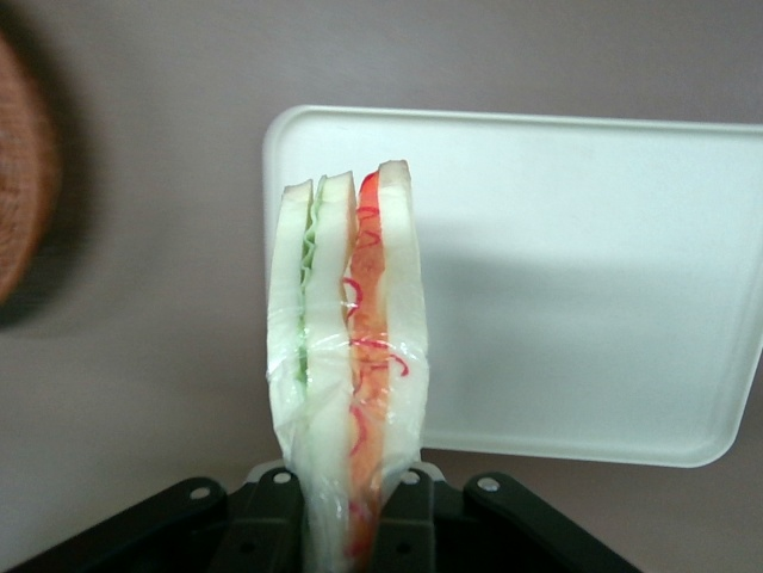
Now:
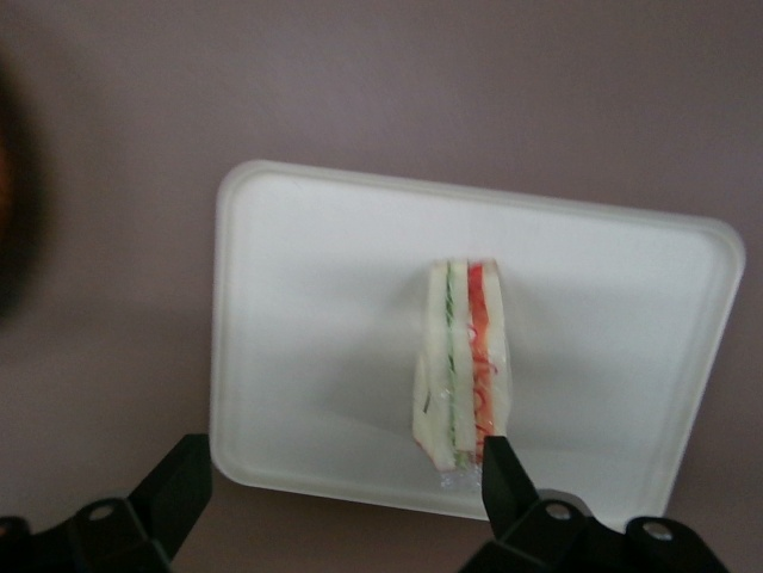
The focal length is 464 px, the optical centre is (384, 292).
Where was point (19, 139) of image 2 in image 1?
[65, 104]
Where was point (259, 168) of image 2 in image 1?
[304, 113]
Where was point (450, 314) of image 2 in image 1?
moved
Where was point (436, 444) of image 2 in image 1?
moved
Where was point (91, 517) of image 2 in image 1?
on the gripper
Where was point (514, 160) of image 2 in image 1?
[564, 81]
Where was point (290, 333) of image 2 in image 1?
hidden
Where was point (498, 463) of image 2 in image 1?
on the gripper
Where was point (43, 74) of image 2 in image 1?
[83, 35]
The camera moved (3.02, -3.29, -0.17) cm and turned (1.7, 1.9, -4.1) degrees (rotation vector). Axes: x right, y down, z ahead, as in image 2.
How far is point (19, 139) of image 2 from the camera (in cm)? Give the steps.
In image 1: (65, 104)
Lens distortion: small
Corrected for the turn = (65, 104) rotated by (-1.7, -1.9, 4.1) degrees = (60, 93)
Disparity in y = 93 - 139 = -46 px
Pixels from centre = 93 - 292 = -199 px
Depth = (focal length * move down - pixels from centre * move ahead) / disparity = (464 * (-3.29) - (-199) * (-0.17)) / (-46) = (-1526.56 - 33.83) / (-46) = -1560.39 / (-46) = 33.9 cm
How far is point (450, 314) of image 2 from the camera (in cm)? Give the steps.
In image 1: it moved, so can't triangulate
Estimated depth: about 31.6 cm
